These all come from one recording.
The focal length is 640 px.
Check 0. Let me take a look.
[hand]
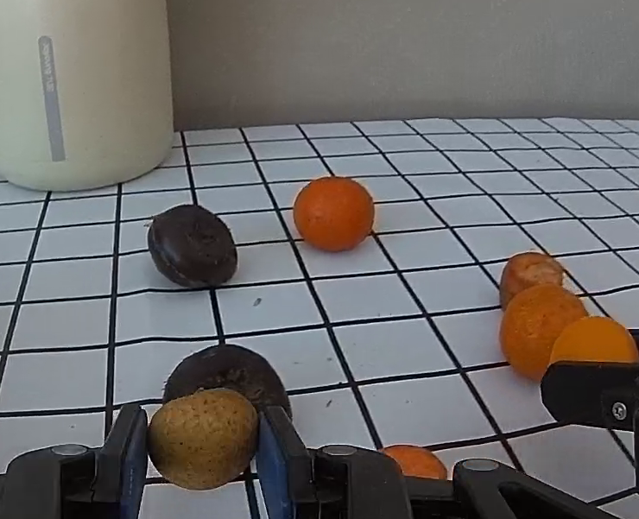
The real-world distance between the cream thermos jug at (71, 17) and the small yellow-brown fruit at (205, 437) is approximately 29.9 centimetres.
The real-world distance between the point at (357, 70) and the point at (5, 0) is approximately 30.4 centimetres.
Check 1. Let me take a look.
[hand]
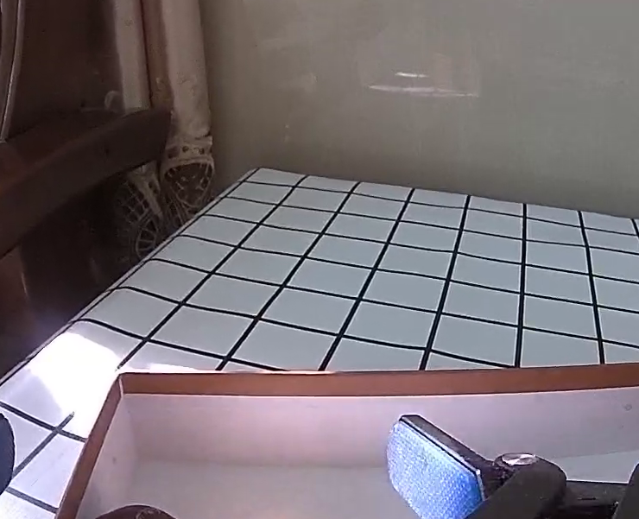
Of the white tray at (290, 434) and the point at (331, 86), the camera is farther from the point at (331, 86).
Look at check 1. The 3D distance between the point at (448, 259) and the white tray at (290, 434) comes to 21.3 centimetres.
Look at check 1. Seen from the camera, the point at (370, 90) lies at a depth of 54.9 centimetres.
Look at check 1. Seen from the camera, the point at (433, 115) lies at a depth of 54.2 centimetres.
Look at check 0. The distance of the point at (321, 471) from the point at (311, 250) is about 23.9 centimetres.
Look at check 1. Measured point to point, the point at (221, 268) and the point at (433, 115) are 24.9 centimetres apart.
